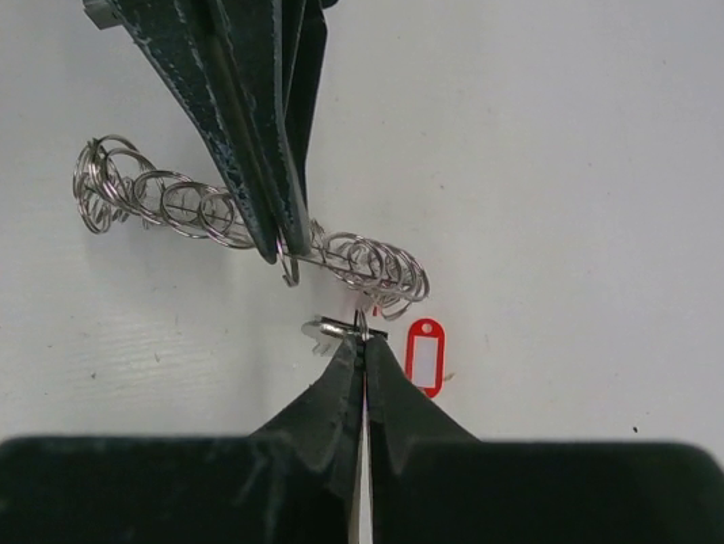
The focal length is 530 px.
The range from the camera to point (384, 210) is 333 millimetres.
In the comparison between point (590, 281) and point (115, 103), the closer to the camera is point (115, 103).
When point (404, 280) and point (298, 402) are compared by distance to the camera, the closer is point (298, 402).
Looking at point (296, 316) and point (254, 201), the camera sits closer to point (254, 201).
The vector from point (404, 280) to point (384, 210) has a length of 134 millimetres.
